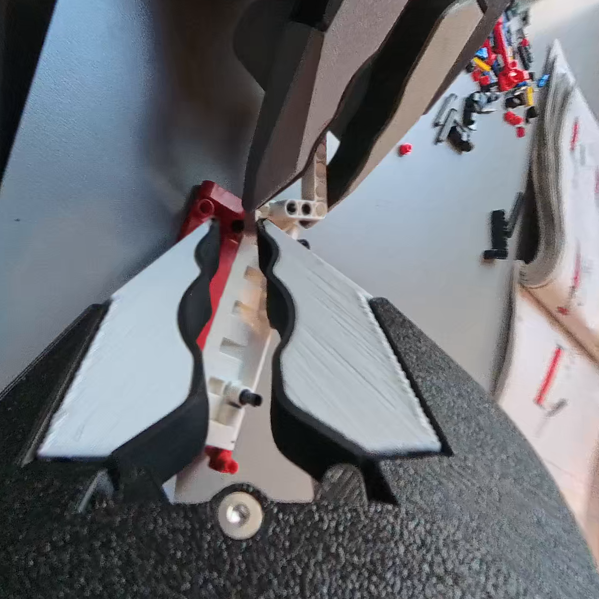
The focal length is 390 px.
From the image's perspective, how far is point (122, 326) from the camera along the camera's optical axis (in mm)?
83

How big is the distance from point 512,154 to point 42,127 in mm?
364

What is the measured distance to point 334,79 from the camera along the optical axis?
0.120 meters

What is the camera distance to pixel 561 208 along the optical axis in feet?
1.136

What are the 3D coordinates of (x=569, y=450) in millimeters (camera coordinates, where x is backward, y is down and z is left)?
(-401, 129, -230)

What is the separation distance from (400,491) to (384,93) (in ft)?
0.454

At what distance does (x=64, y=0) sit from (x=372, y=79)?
11.8cm

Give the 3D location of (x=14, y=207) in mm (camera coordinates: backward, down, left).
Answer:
(-112, -30, 94)

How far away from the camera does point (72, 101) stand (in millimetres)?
123

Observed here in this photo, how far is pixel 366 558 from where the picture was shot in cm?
5.3

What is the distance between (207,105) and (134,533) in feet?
0.524

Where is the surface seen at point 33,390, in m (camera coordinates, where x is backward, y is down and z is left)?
(-0.068, 0.017, 0.050)

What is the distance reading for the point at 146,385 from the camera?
72 mm

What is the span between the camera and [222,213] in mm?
157

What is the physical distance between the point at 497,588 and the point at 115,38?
18.0cm

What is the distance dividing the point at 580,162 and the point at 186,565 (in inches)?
19.73

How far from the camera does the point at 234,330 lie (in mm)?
168

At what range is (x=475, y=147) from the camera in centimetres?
31.5
